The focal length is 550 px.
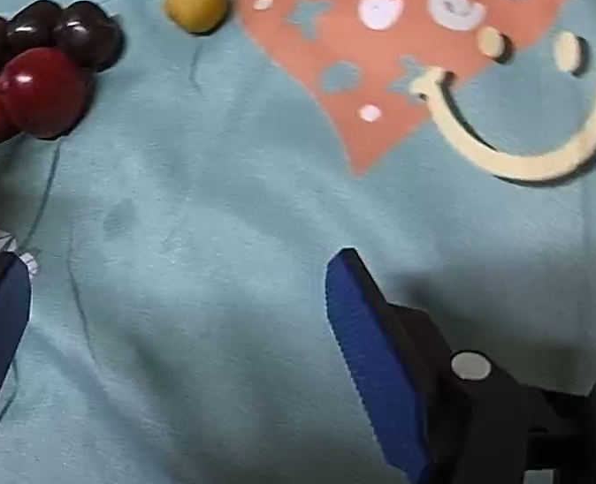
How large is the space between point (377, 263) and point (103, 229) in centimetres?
10.1

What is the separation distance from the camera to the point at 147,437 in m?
0.165

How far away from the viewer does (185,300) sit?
17.9 centimetres

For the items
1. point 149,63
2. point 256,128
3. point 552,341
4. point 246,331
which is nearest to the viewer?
point 552,341

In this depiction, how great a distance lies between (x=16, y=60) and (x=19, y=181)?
5.3cm

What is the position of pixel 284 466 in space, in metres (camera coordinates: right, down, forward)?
(-0.001, 0.068, 0.153)

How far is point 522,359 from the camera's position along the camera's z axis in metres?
0.146

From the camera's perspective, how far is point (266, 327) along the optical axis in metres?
0.170

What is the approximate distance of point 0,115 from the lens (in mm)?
209

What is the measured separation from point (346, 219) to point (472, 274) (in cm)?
4.4

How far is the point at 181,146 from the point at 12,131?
8.9cm

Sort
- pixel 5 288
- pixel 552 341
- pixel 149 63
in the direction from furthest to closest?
pixel 149 63, pixel 552 341, pixel 5 288

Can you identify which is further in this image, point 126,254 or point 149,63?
point 149,63

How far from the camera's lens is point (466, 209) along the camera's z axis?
163 mm

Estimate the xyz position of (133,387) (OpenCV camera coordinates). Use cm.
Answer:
(-5.2, 5.0, 17.2)

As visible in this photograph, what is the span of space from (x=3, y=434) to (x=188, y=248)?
10.3cm

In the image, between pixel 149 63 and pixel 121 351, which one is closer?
pixel 121 351

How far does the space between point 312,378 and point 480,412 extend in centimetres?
8.8

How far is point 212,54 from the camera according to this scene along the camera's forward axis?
20.9 cm

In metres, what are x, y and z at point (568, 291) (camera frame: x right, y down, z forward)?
(0.080, 0.018, 0.147)

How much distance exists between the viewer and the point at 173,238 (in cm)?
18.7

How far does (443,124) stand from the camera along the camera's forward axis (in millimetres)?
174
